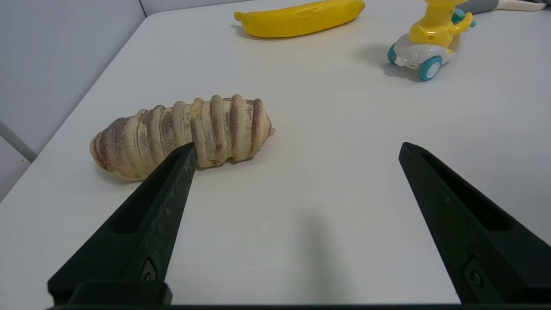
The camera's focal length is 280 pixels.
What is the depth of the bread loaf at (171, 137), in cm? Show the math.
Physical span: about 15.2 cm
Edges: (90, 152), (270, 120)
Apparent span = sqrt((270 - 90)^2 + (152 - 120)^2) = 183 px
Distance from the camera = focal length * physical span / apparent span = 280 * 15.2 / 183 = 23.3 cm
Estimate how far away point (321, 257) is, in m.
0.178
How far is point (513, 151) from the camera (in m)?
0.221
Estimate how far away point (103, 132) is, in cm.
23.4
